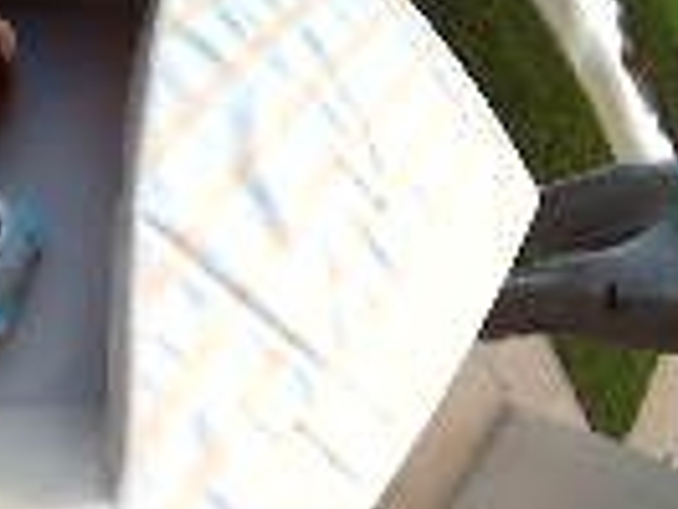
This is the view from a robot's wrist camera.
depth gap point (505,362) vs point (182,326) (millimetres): 1433
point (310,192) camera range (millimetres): 359
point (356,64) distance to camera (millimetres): 391
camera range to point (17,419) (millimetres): 190
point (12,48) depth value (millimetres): 179
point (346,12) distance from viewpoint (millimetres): 386
